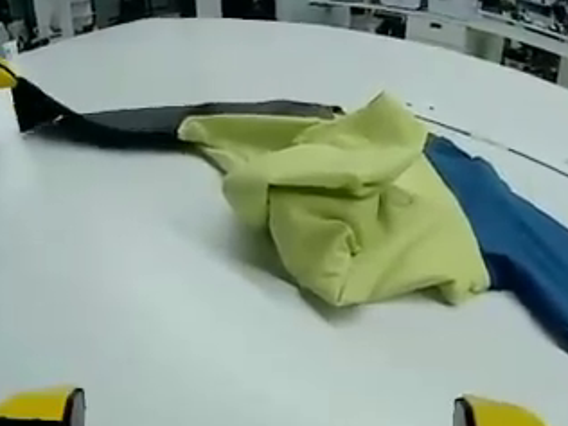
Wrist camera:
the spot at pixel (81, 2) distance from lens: 4652 mm.
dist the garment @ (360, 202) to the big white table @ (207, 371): 127 mm.
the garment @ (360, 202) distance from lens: 222 mm.
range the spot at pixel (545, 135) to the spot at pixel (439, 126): 178 mm.
